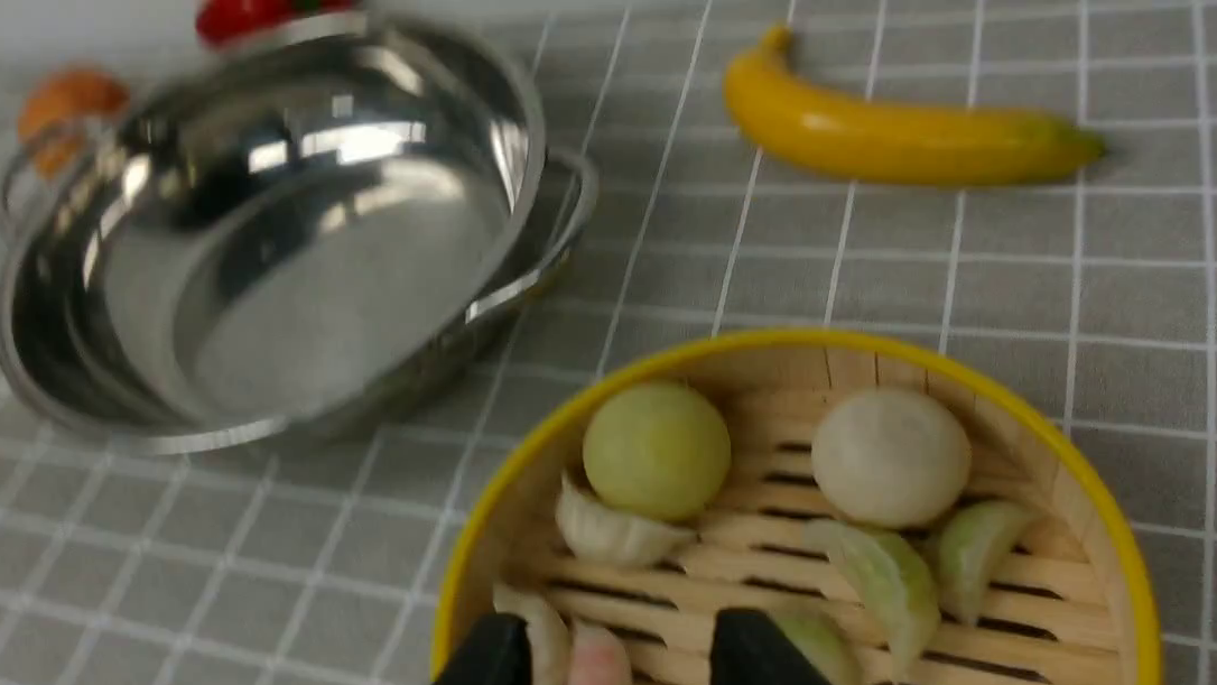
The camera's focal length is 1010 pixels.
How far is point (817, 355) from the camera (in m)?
0.39
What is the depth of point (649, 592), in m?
0.39
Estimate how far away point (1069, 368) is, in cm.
40.6
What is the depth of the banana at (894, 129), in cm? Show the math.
True size ≈ 16.7 cm
Edge pixels: (725, 74), (1049, 181)
Apparent size = sqrt((1049 - 725)^2 + (181 - 74)^2) = 341 px
Depth = focal length * true size / apparent size = 1010 * 16.7 / 341 = 49.5 cm
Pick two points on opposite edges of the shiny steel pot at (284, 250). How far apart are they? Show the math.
True size ≈ 26.9 cm
Edge pixels: (4, 371), (543, 125)
Apparent size = sqrt((543 - 4)^2 + (371 - 125)^2) = 592 px
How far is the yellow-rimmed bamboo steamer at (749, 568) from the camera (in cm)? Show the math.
True size ≈ 23.0 cm
Edge pixels: (448, 568), (1144, 568)
Apparent size = 1144 - 448 = 696 px
Depth = focal length * true size / apparent size = 1010 * 23.0 / 696 = 33.4 cm
